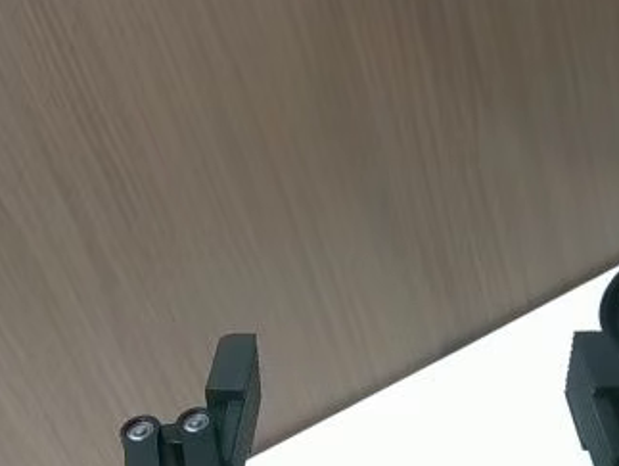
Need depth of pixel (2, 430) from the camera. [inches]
15in
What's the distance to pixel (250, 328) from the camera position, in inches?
15in
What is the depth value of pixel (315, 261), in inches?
15in
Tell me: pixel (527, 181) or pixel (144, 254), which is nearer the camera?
Pixel (144, 254)
